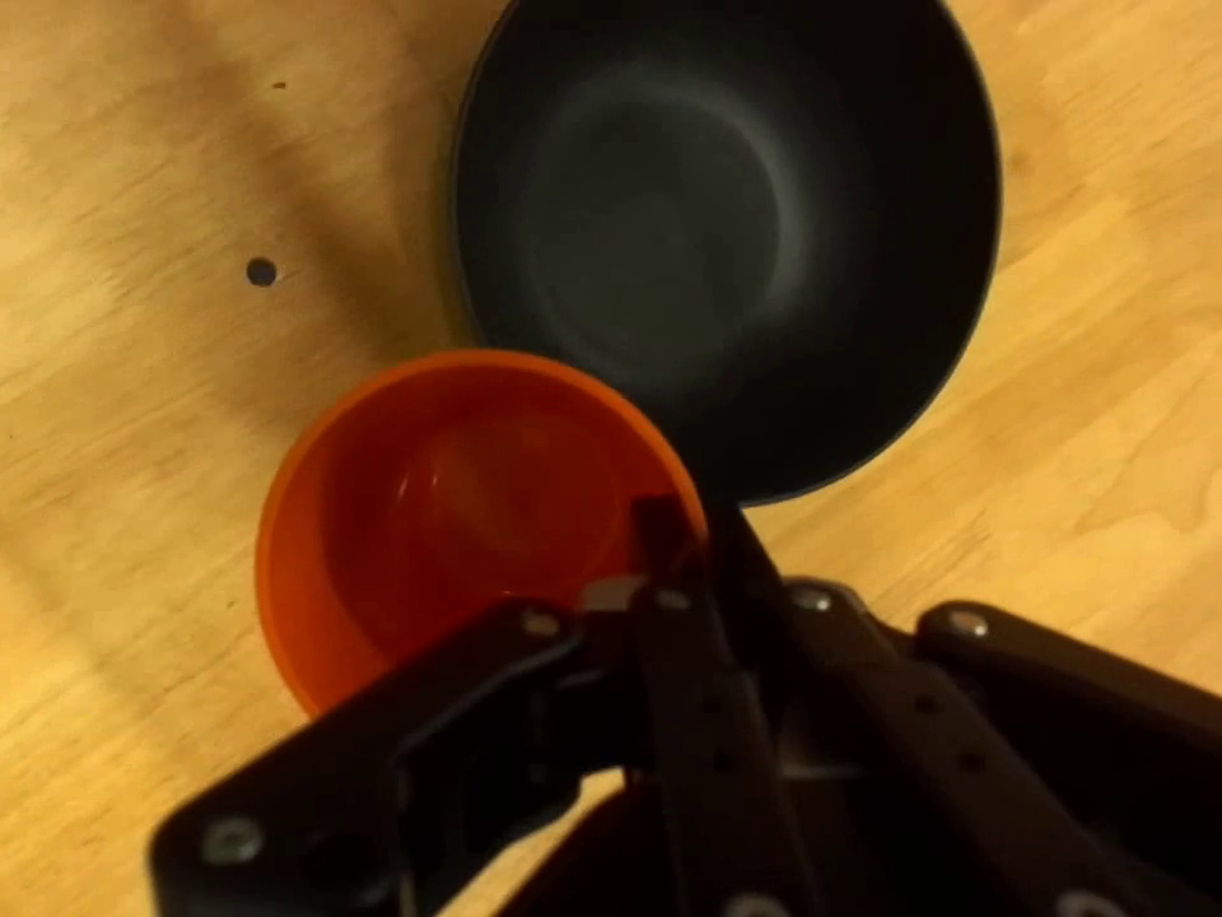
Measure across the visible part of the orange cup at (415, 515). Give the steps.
Physical size ≈ 7.5 cm
Edge pixels: (256, 583), (646, 419)
Apparent size = √((646 - 256)² + (583 - 419)²) = 423 px
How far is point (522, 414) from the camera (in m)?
0.204
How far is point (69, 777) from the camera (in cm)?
30.6
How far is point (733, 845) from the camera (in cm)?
7.5
